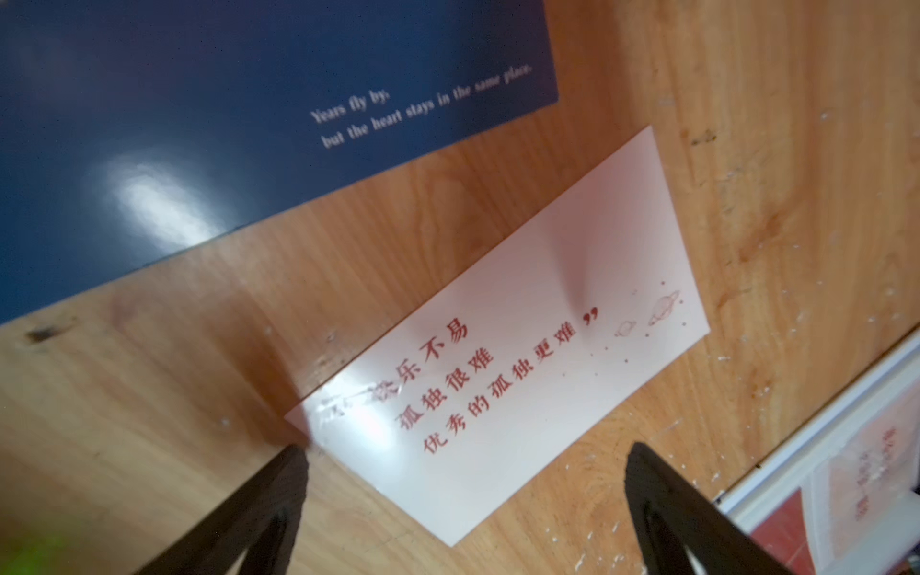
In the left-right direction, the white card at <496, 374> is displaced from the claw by 0.011 m to the right.
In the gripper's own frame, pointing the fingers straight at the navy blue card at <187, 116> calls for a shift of 0.059 m to the left and 0.086 m up.
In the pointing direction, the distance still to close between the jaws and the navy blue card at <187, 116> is 0.013 m.
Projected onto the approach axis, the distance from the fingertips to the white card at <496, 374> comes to 0.025 m.
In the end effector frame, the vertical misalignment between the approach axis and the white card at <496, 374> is 0.008 m up.
